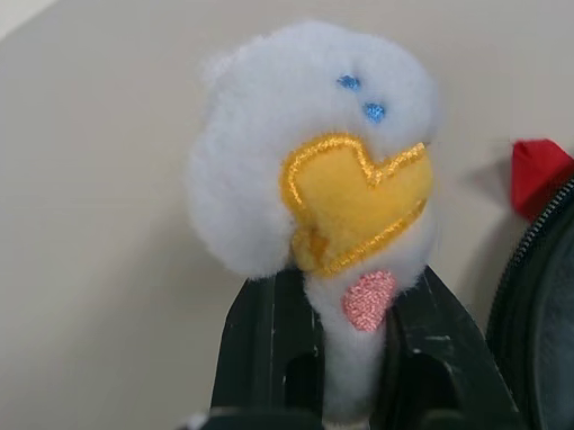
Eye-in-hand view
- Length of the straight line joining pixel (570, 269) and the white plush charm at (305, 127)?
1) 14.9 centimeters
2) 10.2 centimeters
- 2)
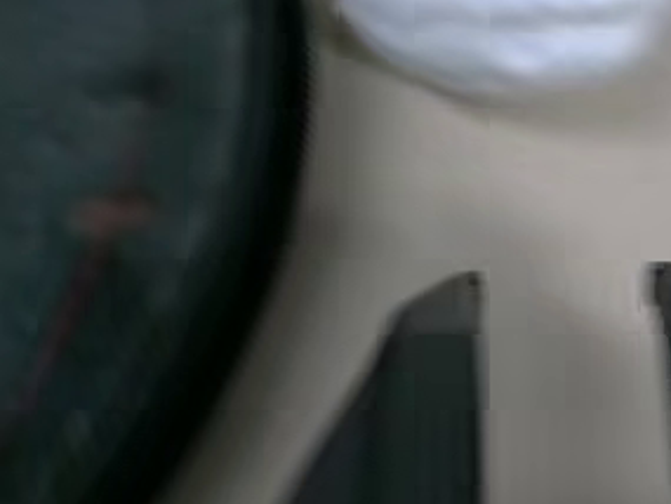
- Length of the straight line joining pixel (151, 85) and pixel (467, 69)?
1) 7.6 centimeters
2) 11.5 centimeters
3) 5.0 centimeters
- 3)
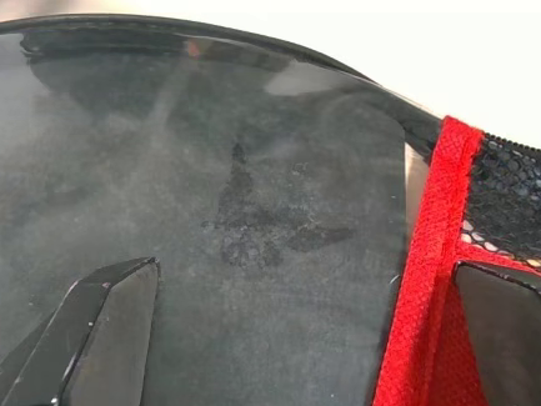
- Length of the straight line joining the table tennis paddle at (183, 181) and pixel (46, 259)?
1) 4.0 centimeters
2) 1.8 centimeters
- 1)
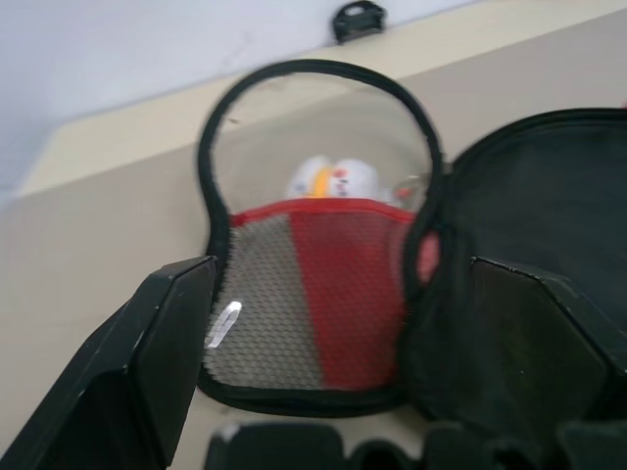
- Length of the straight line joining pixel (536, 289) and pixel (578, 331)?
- 1.2 centimeters
